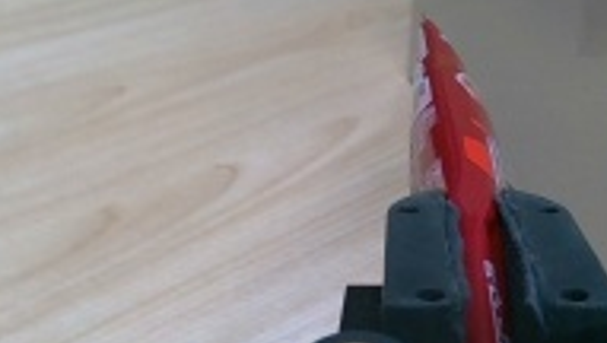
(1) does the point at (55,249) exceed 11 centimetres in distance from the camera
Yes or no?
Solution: yes
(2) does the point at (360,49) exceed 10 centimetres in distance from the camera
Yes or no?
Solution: yes
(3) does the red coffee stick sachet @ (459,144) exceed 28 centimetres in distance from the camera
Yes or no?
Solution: no
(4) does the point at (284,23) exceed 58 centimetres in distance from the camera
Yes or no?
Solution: no
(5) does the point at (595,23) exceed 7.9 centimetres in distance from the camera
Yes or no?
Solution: yes
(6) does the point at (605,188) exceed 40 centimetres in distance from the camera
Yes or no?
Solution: no
